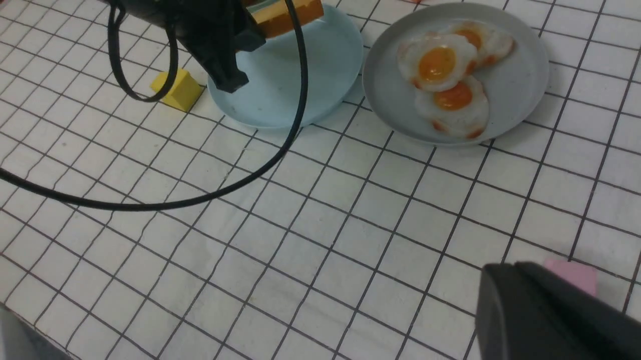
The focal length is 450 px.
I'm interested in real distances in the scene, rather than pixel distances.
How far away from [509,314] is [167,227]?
0.445 m

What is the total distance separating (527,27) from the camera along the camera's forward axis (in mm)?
479

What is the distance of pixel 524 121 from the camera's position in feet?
1.477

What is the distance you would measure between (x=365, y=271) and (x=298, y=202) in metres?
0.101

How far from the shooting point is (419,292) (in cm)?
39.8

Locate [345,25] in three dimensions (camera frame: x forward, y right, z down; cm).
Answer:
(53.9, 1.8, -19.3)

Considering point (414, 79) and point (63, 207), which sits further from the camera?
point (63, 207)

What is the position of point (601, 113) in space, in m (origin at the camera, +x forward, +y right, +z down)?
(0.437, 0.260, -0.072)

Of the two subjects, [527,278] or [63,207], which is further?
[63,207]

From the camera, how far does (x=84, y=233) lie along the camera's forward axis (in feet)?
1.644

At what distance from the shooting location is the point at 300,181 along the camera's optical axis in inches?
18.64

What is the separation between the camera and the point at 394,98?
19.28 inches

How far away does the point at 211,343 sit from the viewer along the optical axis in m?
0.416

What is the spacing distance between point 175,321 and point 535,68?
436mm

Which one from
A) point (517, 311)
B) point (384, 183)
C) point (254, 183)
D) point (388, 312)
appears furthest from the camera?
point (254, 183)

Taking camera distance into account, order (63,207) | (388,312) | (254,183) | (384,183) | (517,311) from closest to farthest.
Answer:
(517,311)
(388,312)
(384,183)
(254,183)
(63,207)

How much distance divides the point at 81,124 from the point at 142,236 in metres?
0.199

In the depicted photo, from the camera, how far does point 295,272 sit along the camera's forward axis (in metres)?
0.430

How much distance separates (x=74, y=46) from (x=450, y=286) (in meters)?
0.606

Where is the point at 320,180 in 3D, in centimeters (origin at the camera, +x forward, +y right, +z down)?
(46.9, -1.0, -0.8)

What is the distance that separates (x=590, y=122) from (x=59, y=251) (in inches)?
22.12

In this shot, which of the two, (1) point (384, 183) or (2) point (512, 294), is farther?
(1) point (384, 183)

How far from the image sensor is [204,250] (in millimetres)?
461
